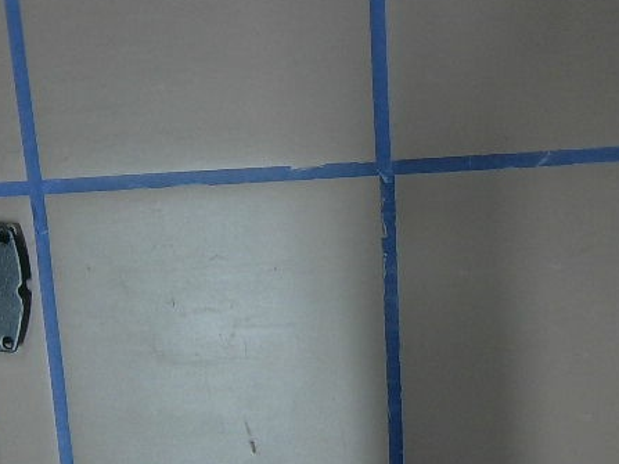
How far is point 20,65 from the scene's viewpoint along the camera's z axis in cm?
43.4

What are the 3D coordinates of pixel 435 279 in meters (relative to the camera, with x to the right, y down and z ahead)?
(0.086, 0.032, 0.441)

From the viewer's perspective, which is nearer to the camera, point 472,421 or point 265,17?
point 265,17

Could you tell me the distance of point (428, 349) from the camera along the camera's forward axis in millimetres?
447

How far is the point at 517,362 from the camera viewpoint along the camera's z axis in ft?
1.46

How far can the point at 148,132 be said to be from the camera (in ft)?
1.43

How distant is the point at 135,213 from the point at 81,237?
1.66 inches

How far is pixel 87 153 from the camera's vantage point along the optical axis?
0.44 metres

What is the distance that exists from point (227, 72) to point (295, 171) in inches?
3.10

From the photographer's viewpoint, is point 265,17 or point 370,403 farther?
point 370,403

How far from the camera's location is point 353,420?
1.493 feet

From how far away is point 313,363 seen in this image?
451 millimetres

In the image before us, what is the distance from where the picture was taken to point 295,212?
1.441ft

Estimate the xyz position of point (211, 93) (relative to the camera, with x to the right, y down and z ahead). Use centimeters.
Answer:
(-6.6, -9.2, 43.2)

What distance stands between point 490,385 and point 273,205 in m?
0.20

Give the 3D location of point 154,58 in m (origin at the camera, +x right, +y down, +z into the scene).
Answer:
(-0.103, -0.115, 0.430)

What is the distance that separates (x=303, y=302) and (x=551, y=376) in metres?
0.18

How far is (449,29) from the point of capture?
1.386 feet

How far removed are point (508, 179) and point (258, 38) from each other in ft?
0.62

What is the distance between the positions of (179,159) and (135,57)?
0.07 meters
